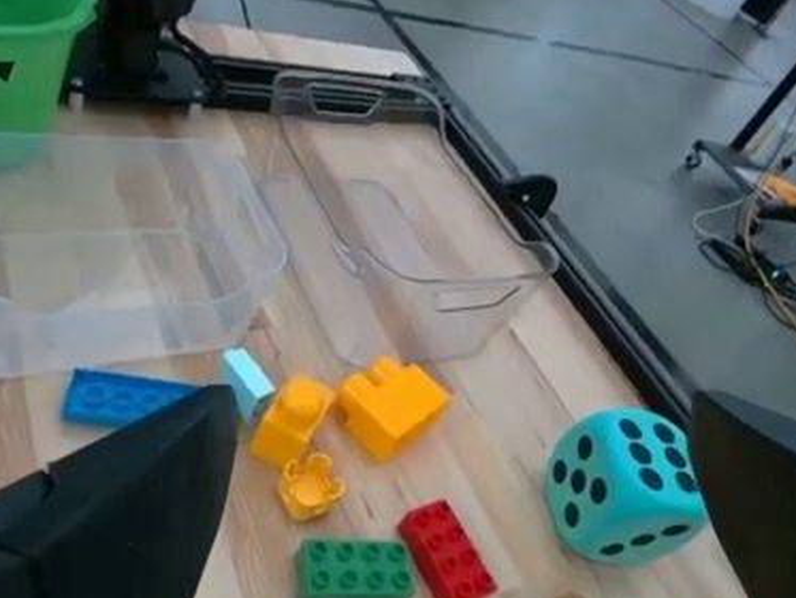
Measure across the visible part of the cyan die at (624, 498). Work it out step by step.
True size ≈ 11.0 cm
Endpoints: (600, 410), (642, 563)
Size in pixels = √((642 − 600)² + (563 − 410)²) = 159 px
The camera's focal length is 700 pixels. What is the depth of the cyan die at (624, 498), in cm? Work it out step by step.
Distance = focal length × true size / size in pixels = 700 × 11.0 / 159 = 48.4 cm
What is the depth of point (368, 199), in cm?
69.8
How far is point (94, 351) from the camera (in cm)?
43.1
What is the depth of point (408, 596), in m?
0.401
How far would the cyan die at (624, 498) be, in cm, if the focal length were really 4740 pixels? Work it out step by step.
Distance = focal length × true size / size in pixels = 4740 × 11.0 / 159 = 327.9 cm
